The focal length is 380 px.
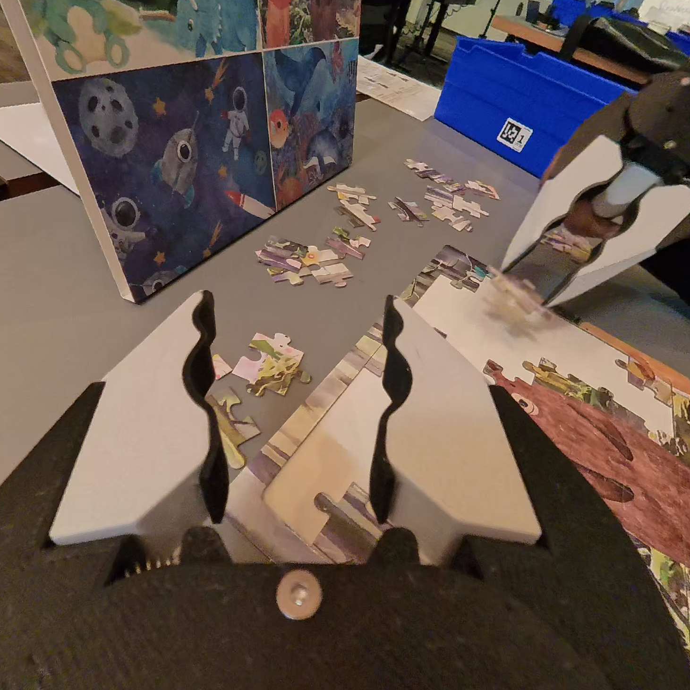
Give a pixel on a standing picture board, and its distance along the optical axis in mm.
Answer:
(171,157), 201 mm

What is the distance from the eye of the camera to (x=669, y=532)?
227 millimetres

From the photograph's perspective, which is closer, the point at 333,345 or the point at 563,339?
the point at 333,345

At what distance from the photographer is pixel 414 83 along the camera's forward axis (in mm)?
730

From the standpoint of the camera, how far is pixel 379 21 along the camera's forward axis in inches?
79.16

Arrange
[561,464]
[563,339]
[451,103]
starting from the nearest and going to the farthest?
[561,464], [563,339], [451,103]

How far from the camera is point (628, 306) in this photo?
0.383 metres

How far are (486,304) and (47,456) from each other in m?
0.306

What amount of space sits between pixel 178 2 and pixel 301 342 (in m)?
0.187

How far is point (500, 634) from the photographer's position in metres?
0.050

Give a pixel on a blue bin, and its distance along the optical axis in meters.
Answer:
[505, 103], 0.542 meters

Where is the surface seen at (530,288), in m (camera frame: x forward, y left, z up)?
(0.354, -0.160, 0.051)

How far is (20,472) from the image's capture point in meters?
0.064

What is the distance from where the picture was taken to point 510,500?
0.231 ft

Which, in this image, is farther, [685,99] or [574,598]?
[685,99]

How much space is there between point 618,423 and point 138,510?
0.299 meters

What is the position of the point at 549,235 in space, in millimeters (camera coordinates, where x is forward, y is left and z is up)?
(439, -219, 121)

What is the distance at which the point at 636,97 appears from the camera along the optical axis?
0.256m

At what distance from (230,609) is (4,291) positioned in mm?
234
